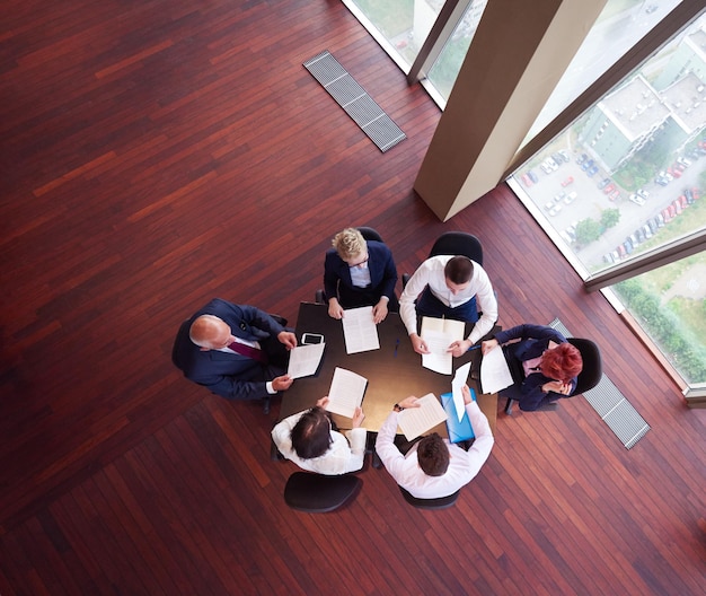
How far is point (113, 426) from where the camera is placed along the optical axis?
159 inches

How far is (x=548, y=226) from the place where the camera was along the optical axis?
190 inches

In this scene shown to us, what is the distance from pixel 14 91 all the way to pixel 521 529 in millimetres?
6416

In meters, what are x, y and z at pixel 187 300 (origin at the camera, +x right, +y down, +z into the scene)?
(-1.51, 0.03, 4.42)

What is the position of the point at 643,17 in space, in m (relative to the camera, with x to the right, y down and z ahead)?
(1.88, -1.81, 3.13)

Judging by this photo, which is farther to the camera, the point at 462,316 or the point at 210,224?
the point at 210,224

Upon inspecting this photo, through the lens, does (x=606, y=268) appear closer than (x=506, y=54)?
No

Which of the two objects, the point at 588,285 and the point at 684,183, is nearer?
the point at 684,183

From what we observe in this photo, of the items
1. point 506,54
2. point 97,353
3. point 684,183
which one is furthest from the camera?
point 97,353

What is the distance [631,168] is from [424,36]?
247 centimetres

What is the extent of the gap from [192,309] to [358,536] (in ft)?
7.85

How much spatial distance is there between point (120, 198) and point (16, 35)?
2370mm

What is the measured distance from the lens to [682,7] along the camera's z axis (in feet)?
9.29

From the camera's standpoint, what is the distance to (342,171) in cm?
493

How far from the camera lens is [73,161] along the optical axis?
4.84m

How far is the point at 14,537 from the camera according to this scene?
12.2 feet

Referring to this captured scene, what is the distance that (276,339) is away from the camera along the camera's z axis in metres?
3.57

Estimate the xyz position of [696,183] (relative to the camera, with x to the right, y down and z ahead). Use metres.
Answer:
(2.48, -0.83, 3.50)

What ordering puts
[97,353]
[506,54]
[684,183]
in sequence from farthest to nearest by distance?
[97,353]
[684,183]
[506,54]

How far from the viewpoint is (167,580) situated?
145 inches

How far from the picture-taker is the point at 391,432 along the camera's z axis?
9.43 ft

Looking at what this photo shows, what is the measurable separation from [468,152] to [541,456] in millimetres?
2594

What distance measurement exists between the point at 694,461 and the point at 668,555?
0.83 m
